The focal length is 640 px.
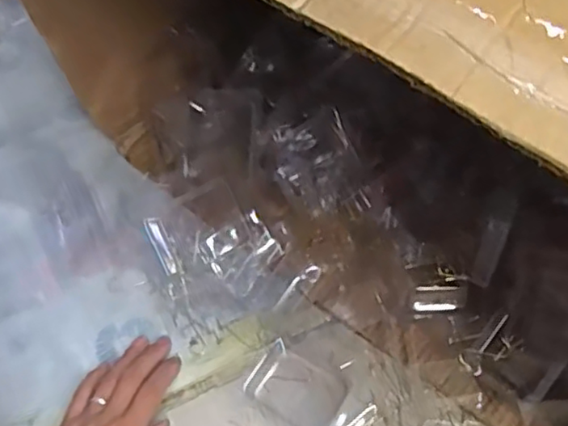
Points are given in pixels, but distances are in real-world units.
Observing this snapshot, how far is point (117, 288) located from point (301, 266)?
16.8 centimetres

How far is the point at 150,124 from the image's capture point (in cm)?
65.4

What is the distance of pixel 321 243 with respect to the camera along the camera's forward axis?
0.568 meters

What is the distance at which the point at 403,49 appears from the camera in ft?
0.831

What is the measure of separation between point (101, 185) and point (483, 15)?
0.461 metres

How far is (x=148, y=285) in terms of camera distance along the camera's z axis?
1.930ft

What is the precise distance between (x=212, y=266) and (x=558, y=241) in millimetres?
292

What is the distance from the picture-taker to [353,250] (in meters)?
0.565

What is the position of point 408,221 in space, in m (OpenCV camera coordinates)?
(0.107, 0.008, 0.533)

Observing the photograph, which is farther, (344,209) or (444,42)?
(344,209)

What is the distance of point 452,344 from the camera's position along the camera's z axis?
495mm

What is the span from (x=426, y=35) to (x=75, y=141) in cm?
48.9

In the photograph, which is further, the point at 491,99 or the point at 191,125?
the point at 191,125

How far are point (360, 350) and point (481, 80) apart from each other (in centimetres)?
34.6

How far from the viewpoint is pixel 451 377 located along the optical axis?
0.519 m

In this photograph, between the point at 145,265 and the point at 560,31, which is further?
the point at 145,265

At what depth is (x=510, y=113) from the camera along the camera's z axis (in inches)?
9.35

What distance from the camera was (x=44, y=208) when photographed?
2.047 feet

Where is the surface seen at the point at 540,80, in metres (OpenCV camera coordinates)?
(0.100, -0.051, 0.241)

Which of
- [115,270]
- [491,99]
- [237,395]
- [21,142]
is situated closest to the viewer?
[491,99]

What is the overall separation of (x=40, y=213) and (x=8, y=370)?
14.6 cm

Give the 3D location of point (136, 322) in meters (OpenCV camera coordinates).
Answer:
(-0.129, 0.098, 0.572)

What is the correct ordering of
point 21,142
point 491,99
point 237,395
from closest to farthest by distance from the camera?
point 491,99 < point 237,395 < point 21,142
